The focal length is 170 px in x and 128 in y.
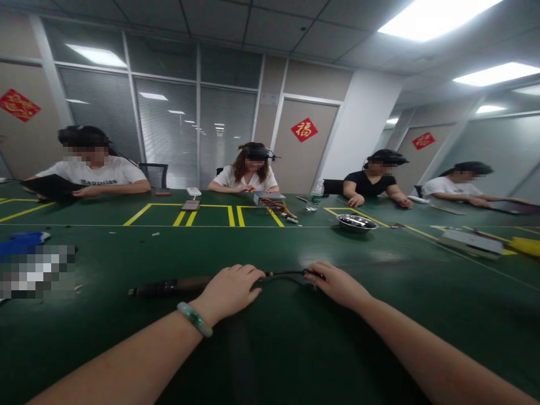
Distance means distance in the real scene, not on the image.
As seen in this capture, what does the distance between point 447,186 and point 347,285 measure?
248.6cm

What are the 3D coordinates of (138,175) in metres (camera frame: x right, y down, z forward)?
(-0.848, -0.228, 1.012)

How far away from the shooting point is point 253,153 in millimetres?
1120

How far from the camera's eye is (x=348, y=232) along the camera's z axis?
2.656 ft

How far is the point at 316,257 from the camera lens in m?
0.72

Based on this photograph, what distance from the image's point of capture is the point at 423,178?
4544mm

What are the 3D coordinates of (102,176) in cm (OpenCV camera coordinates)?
(-103.4, -21.7, 94.1)

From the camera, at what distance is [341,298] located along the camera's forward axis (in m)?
0.37

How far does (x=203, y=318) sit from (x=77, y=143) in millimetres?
1245

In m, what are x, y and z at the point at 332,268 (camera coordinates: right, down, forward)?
(0.135, 0.198, 0.415)

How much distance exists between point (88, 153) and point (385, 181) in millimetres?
2204

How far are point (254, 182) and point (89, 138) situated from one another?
40.63 inches

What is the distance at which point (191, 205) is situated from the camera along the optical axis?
818 millimetres

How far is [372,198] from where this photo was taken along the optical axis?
1656 millimetres

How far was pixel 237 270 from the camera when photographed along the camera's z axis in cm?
36.3

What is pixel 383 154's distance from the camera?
145.1 cm

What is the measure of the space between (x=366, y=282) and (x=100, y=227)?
103.8 cm
